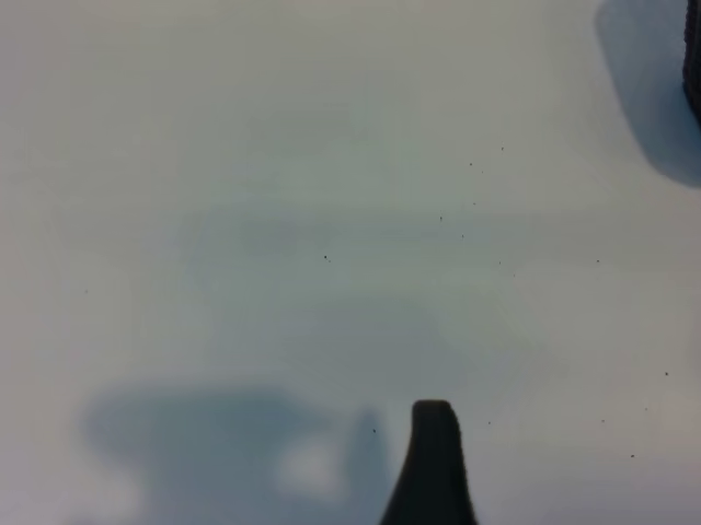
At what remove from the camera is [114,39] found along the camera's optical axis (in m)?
0.357

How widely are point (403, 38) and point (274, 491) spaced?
27.4 centimetres

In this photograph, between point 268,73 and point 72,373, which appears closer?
point 72,373

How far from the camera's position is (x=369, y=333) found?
0.257m

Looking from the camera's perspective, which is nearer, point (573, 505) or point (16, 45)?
point (573, 505)

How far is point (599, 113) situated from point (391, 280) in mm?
166

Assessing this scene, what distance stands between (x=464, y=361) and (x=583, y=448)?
0.189 feet

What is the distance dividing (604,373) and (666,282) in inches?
2.38

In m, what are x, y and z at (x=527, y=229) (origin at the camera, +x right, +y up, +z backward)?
(0.086, 0.010, -0.287)

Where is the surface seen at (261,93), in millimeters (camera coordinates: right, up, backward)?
(-57, 91, -335)

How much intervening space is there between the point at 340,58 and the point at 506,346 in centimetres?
20.3

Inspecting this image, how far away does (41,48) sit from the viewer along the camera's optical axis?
0.352 m

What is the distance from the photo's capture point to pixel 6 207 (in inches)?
11.48

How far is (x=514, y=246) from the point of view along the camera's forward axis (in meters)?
0.282

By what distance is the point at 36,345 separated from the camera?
25.3 cm

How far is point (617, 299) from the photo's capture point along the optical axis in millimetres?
268

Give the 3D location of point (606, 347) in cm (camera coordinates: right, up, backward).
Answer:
(11.1, -4.4, -25.5)

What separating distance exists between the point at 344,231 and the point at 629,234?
0.143 metres

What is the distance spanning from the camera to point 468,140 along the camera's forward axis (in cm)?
31.8

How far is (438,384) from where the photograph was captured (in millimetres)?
245

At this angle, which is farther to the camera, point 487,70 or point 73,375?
point 487,70
